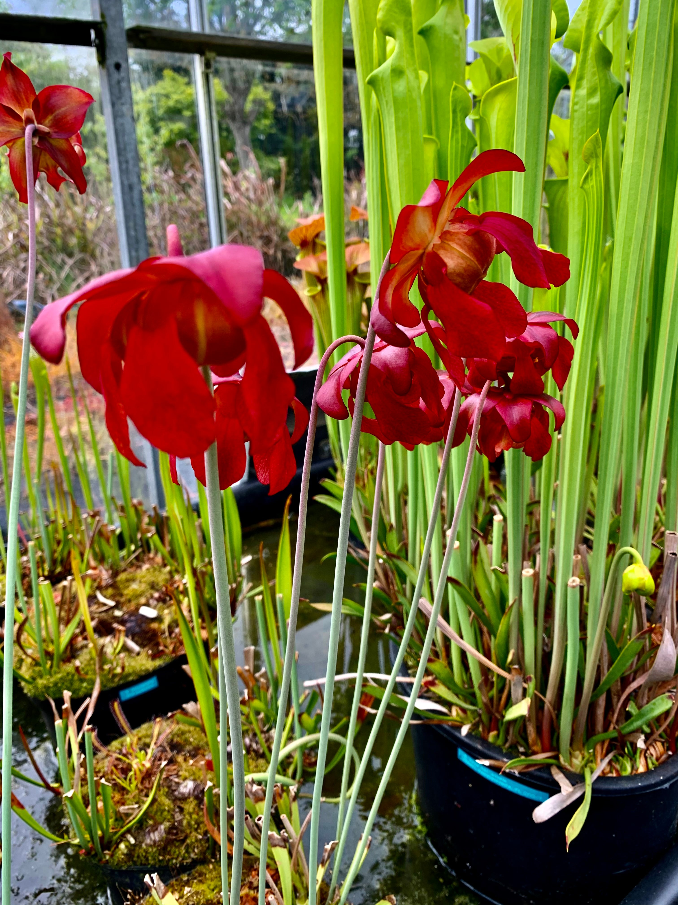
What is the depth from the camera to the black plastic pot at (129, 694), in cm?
88.8
